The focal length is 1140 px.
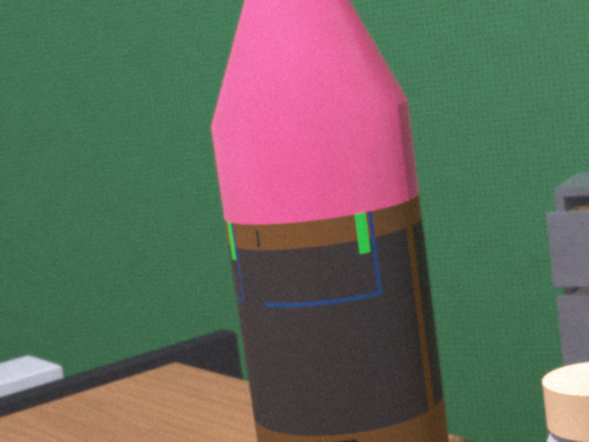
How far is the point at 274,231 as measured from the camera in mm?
412

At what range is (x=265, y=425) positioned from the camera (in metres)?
0.44

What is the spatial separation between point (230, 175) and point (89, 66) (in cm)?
285.6

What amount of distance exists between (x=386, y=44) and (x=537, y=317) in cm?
75.5

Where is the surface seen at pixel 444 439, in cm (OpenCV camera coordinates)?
(5.8, 8.5, 44.2)

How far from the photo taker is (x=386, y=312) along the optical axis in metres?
0.42

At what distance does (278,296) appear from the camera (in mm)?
416

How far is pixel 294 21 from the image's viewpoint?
0.41m

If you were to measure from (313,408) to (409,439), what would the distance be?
3.9 cm

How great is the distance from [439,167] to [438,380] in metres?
2.37

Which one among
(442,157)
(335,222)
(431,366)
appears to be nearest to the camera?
(335,222)

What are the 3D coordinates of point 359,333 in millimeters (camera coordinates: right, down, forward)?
(23, 41, 413)

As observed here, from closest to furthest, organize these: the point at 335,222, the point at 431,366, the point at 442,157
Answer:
the point at 335,222
the point at 431,366
the point at 442,157

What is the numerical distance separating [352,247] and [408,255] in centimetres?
2.5

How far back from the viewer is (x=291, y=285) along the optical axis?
41.3 centimetres

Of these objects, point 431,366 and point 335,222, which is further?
point 431,366

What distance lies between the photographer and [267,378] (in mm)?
429

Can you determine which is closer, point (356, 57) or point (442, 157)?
point (356, 57)

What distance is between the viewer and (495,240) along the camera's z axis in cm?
275.8

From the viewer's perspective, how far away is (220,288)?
3.14m

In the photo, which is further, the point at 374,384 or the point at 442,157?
the point at 442,157

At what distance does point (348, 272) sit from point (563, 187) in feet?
6.13

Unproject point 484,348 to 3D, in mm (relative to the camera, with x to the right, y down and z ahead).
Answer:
(470, 315, 2824)
